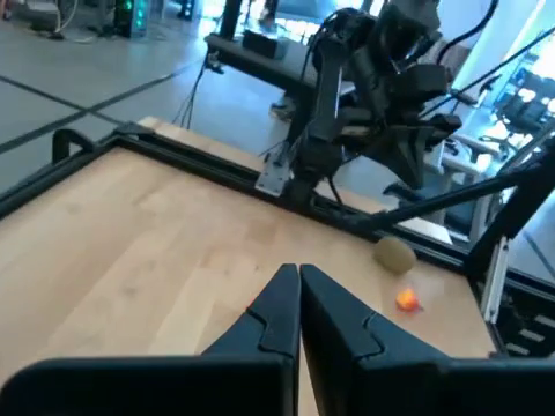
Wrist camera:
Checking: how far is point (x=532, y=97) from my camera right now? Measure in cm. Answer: 418 cm.
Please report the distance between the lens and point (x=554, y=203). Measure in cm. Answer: 395 cm.
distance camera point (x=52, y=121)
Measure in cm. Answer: 241 cm.
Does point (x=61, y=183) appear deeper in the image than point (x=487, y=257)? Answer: Nope.
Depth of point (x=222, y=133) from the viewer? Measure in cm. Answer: 307 cm.
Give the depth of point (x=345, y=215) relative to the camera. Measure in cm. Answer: 73 cm.
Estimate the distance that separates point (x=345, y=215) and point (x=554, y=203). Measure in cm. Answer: 422 cm.
